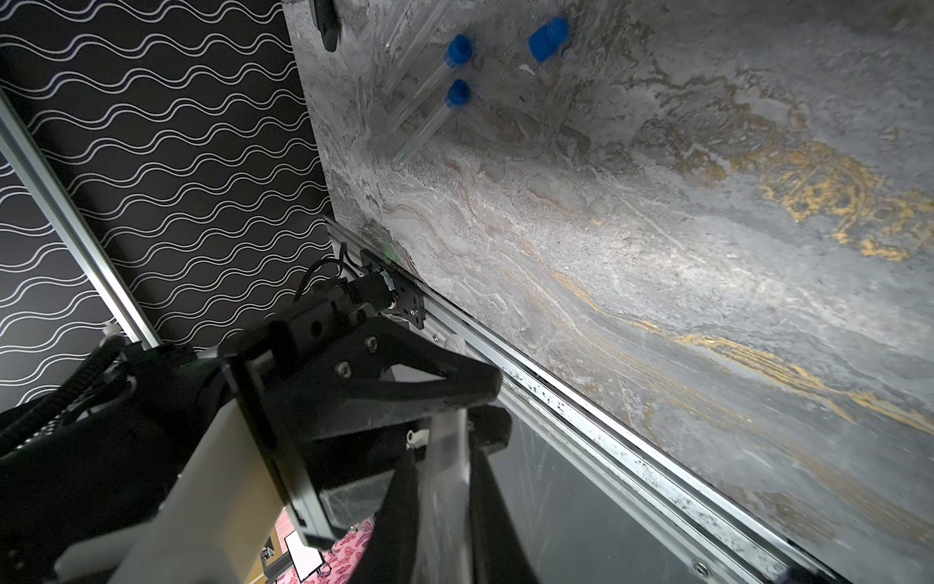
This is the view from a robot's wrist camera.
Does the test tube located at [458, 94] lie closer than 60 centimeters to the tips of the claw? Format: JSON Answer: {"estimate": true}
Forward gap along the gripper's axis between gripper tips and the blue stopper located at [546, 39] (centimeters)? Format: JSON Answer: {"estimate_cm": 18}
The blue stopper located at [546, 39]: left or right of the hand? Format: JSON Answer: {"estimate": "right"}
